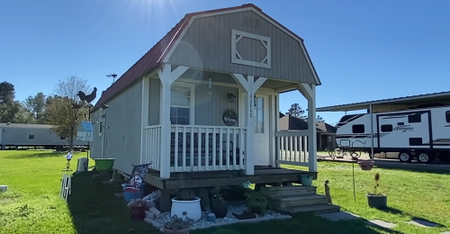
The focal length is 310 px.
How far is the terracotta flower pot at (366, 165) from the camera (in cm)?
691.6
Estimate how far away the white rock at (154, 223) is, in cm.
505.5
